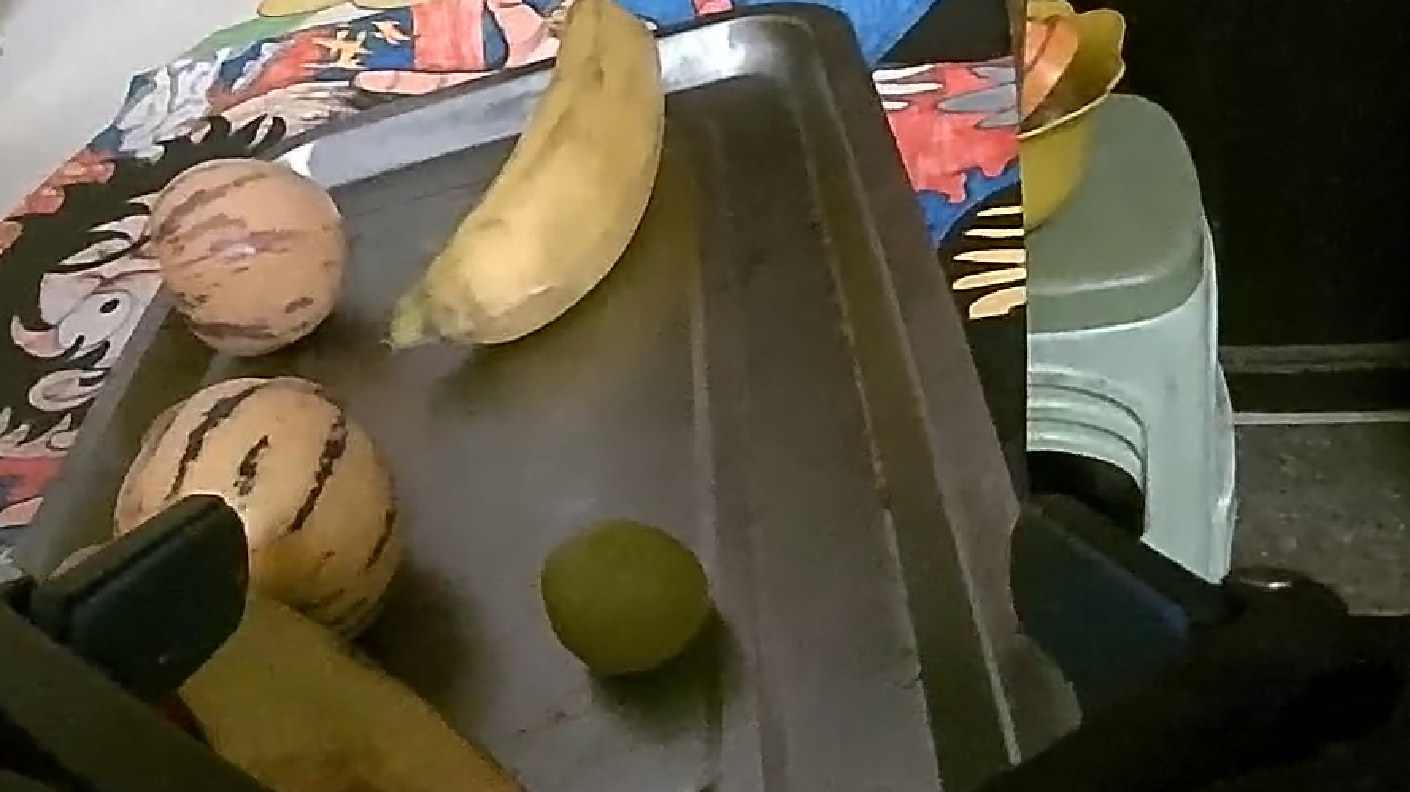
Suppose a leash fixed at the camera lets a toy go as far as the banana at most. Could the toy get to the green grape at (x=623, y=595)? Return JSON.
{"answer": "yes"}

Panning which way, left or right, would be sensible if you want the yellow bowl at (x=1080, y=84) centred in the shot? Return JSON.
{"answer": "right"}

